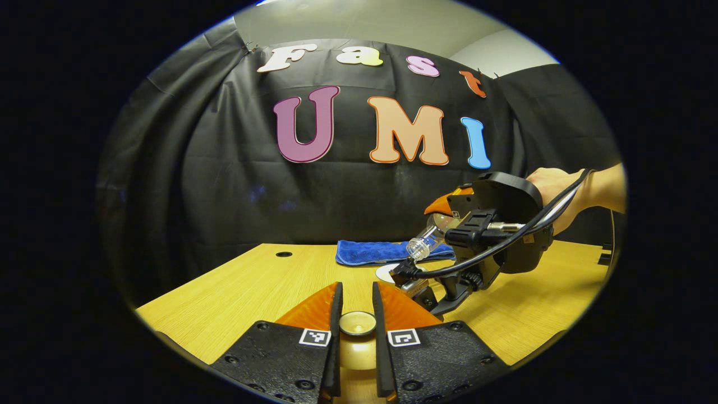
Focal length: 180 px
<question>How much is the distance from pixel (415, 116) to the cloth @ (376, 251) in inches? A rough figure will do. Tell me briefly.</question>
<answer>roughly 24in</answer>
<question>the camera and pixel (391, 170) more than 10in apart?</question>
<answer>Yes.</answer>
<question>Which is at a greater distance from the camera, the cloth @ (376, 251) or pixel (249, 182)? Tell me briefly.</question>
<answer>Probably pixel (249, 182).</answer>
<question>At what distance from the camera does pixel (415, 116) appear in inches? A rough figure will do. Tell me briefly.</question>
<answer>Close to 25in.</answer>
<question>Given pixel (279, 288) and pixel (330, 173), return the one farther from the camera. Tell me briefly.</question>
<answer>My answer is pixel (330, 173).</answer>
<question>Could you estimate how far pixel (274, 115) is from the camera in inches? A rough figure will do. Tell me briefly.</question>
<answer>23in.</answer>
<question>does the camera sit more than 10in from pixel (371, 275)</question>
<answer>Yes.</answer>
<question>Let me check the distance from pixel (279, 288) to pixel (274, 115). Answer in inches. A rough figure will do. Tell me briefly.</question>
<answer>Roughly 27in in a straight line.</answer>
